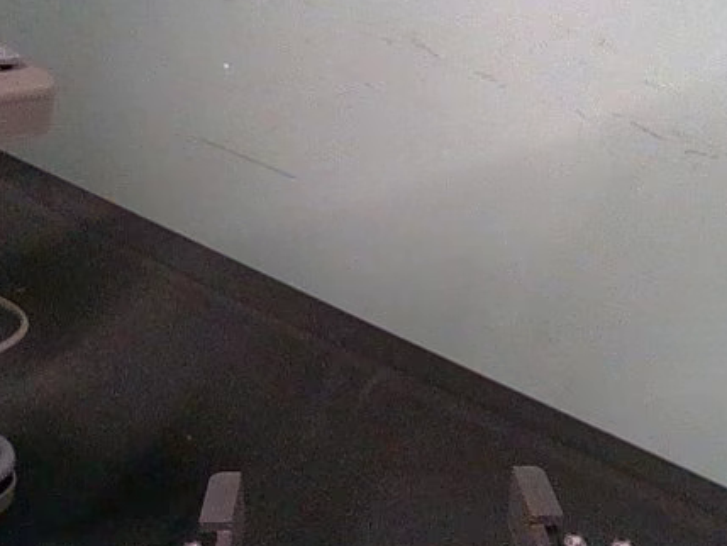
Along the camera's viewing axis, point column 305, row 445 is 321 mm out.
A straight line from point column 77, row 138 to point column 305, row 445 would be 634 mm long.
Point column 277, row 438 is at a depth of 318 mm.
Seen from the camera, point column 239, row 299 lies at a depth of 407 mm.
The range from the camera to point column 234, row 402 is 328 mm.
Relative to the camera, point column 77, row 138 is deeper than point column 404, row 343 by 377 mm.
From the lens, point column 9, row 494 is about 241 mm away.
